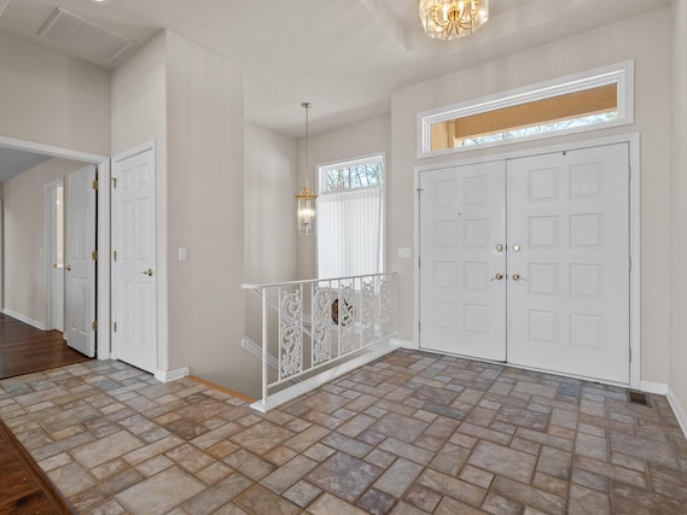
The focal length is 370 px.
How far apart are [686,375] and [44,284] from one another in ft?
25.2

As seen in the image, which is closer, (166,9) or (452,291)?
(166,9)

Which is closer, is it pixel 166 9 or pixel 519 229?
pixel 166 9

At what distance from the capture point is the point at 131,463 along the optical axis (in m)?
2.04

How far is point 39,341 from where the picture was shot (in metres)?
4.83

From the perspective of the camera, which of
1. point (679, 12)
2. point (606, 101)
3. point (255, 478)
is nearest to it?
point (255, 478)

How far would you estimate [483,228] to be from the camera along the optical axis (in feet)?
13.0

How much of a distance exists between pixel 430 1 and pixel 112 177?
3.51m

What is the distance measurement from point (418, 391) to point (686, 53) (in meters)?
3.11

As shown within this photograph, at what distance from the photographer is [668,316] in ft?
10.0

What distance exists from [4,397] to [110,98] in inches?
120

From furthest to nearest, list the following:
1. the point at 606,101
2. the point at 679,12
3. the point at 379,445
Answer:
1. the point at 606,101
2. the point at 679,12
3. the point at 379,445

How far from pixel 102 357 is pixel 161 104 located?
2.72 m

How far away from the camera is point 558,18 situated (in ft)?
10.5

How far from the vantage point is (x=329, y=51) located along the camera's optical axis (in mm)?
3715

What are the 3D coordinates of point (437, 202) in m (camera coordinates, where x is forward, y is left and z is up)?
(4.23, -1.08, 0.63)

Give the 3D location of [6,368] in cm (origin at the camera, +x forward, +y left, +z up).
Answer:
(366, 338, -112)

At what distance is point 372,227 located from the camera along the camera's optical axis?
5.58 meters

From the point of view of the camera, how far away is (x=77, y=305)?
4.37 meters

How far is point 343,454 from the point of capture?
2.15 m

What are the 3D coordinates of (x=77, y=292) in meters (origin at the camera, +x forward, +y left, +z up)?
(4.37, 3.18, -0.42)

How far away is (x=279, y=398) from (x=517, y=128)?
136 inches

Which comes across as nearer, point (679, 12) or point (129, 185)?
point (679, 12)
